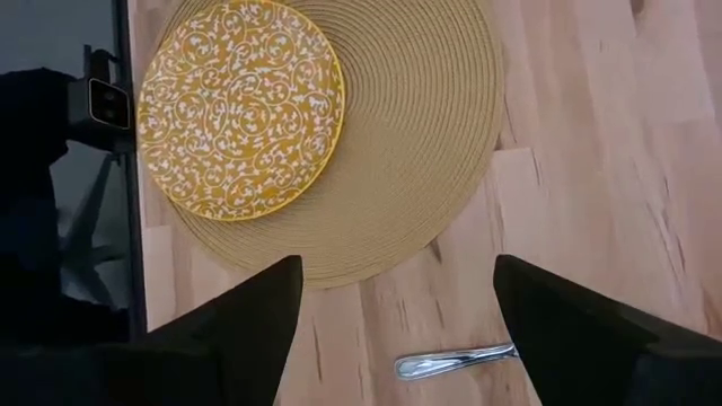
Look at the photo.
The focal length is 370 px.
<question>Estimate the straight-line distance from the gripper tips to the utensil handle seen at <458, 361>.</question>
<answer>Approximately 24.7 cm.</answer>
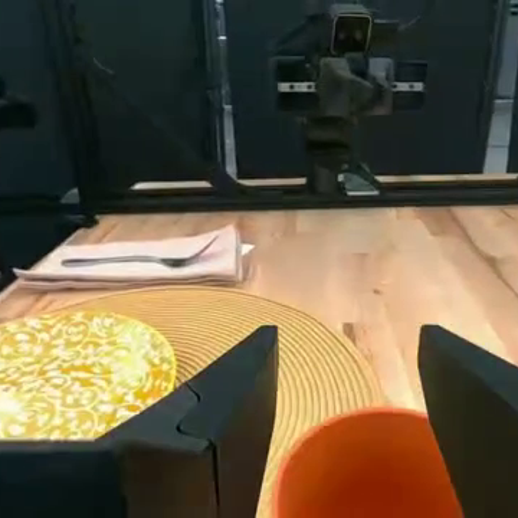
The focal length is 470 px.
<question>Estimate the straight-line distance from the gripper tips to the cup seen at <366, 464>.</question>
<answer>Approximately 9.9 cm.</answer>
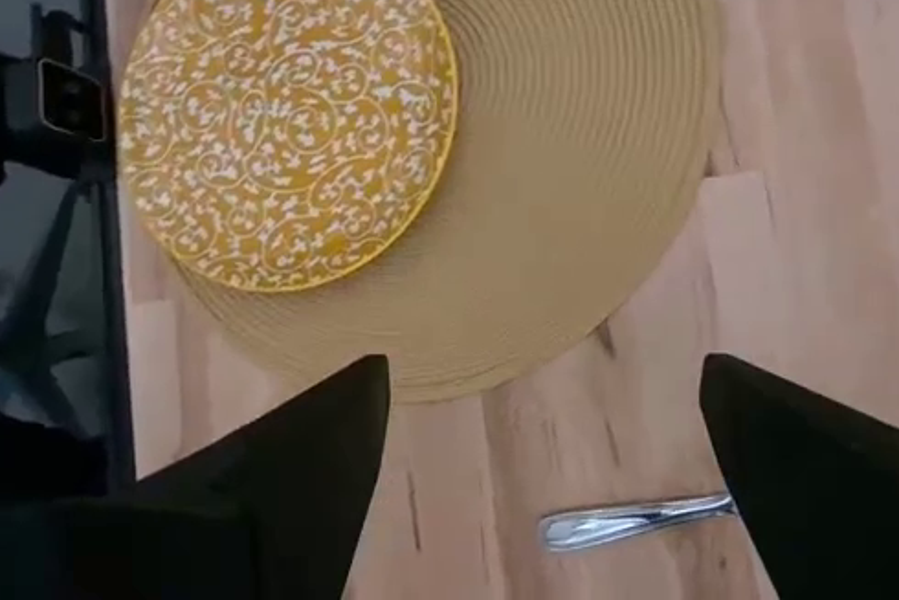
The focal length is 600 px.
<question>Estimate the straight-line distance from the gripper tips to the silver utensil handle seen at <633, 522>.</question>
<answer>Approximately 24.5 cm.</answer>
